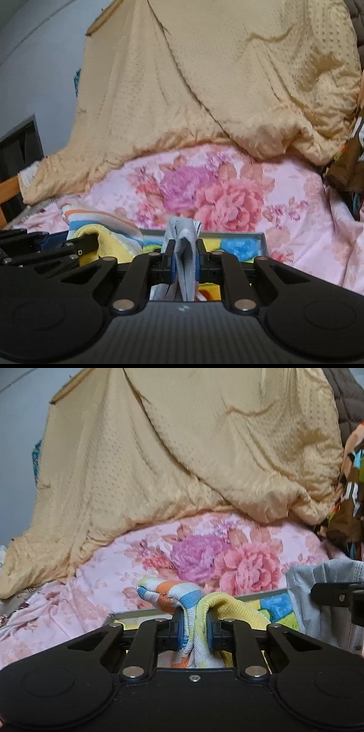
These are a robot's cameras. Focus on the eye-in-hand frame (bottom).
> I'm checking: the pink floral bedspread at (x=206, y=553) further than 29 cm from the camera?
Yes
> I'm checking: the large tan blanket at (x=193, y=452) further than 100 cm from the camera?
No
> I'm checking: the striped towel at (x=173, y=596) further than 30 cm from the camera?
No
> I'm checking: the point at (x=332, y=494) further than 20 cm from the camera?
Yes
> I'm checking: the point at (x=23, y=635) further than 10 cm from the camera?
Yes
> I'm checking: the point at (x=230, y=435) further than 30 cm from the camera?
Yes
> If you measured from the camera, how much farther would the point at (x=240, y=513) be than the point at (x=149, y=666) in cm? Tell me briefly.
The point at (x=240, y=513) sits deeper in the scene than the point at (x=149, y=666), by 45.8 cm.
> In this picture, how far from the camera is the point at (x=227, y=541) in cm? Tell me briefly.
From where the picture was taken, the point at (x=227, y=541) is about 47.4 cm away.
